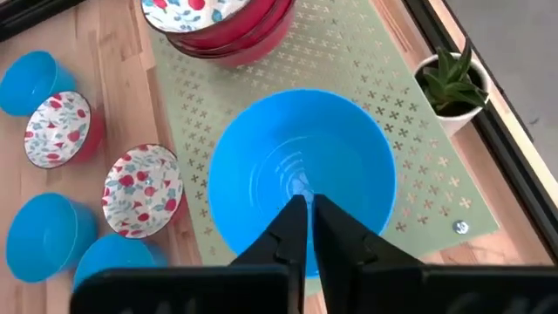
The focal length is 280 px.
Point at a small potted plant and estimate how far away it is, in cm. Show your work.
Pixel: (452, 78)
Endpoints: (436, 49), (474, 115)
Size in the image = sqrt((474 - 436)**2 + (115 - 49)**2) = 76 px
Actual size ~ 7.4 cm
Depth = focal length * actual size / size in the image = 280 * 7.4 / 76 = 27.3 cm
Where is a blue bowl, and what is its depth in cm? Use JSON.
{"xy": [302, 145], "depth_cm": 22.2}
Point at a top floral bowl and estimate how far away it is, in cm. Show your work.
Pixel: (144, 187)
Endpoints: (131, 149), (152, 234)
Size in the image = sqrt((152 - 131)**2 + (234 - 149)**2) = 88 px
Actual size ~ 11.6 cm
Depth = focal length * actual size / size in the image = 280 * 11.6 / 88 = 36.9 cm
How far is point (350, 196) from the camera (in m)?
0.201
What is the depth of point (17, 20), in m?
0.565
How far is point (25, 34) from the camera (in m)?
0.570
